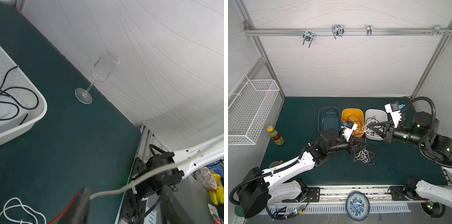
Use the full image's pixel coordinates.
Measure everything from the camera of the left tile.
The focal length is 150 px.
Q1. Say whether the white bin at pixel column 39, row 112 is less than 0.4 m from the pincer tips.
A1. Yes

